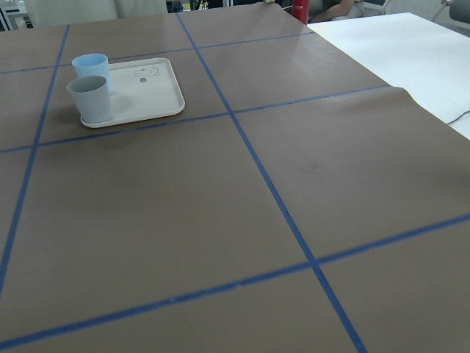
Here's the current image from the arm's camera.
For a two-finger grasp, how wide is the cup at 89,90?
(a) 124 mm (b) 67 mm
(b) 67 mm

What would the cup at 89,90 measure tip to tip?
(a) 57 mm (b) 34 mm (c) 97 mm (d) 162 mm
(c) 97 mm

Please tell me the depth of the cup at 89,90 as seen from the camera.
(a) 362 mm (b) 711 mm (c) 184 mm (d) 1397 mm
(b) 711 mm

